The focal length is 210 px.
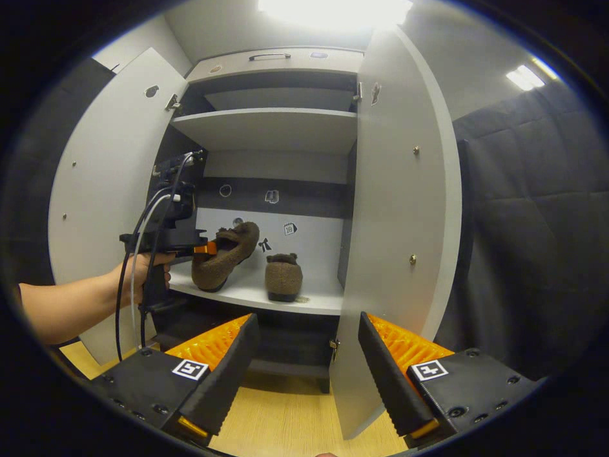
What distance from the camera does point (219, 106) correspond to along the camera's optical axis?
59.1 centimetres

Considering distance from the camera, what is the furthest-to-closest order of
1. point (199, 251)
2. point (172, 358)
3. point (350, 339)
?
point (199, 251)
point (350, 339)
point (172, 358)

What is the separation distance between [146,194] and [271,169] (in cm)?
42.6

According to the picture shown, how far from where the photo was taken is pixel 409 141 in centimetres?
15.8

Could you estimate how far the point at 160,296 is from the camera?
9.71 inches

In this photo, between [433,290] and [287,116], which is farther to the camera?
[287,116]

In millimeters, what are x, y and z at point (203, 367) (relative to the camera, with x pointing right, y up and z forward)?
(-47, -71, 65)

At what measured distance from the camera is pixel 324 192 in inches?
26.80

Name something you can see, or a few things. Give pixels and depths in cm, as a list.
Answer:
- slipper [223,257]: 41.2 cm
- shelf [258,297]: 42.0 cm

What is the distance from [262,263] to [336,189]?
38.0 centimetres

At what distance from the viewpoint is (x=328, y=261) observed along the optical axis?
2.226ft

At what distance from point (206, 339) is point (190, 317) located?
595 millimetres

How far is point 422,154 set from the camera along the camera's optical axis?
0.14 metres

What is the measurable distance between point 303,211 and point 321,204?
0.207 ft

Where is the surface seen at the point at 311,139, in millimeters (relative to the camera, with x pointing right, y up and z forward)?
(20, 299, 559)

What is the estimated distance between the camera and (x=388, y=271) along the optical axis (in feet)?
0.62

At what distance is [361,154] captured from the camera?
35.6 cm

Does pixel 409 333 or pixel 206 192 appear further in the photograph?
pixel 206 192
